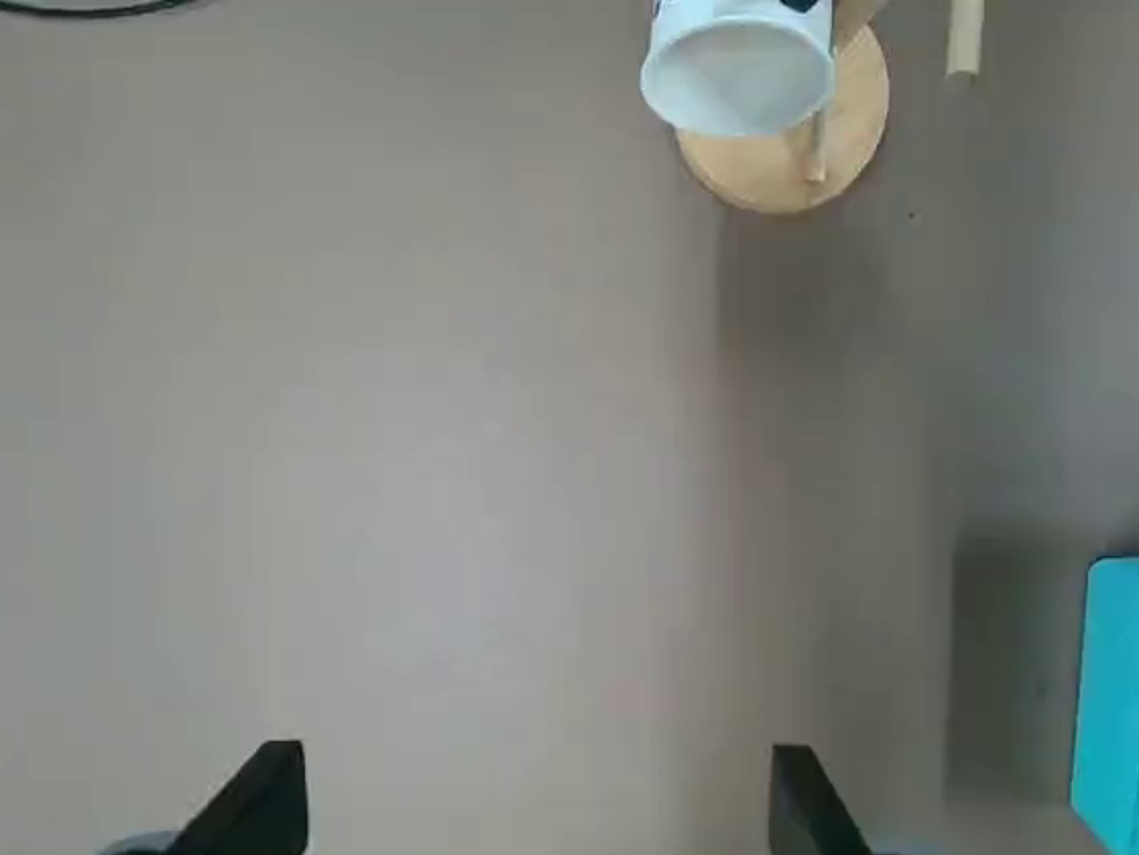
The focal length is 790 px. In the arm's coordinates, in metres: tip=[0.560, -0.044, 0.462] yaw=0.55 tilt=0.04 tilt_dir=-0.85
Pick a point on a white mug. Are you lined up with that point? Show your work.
White mug: at (733, 66)
Where the gripper would land: (580, 465)
Gap right in the image ≈ 0.075 m
Gap up in the image ≈ 0.212 m
Image right, in the arm's axes = (cos(yaw), sin(yaw)) = (cos(0.55), sin(0.55)) = (0.853, 0.523)
Image up, in the arm's axes = (-sin(yaw), cos(yaw)) = (-0.523, 0.853)
Move = gap right × image right + gap up × image up = 0.075 × (0.853, 0.523) + 0.212 × (-0.523, 0.853) = (-0.047, 0.220) m
New position = tip + move = (0.560, -0.044) + (-0.047, 0.220) = (0.513, 0.176) m
Length of the move = √((-0.047)² + 0.220²) = 0.225 m
Lined up (within 0.02 m)? 0.225 ≥ 0.02, so no
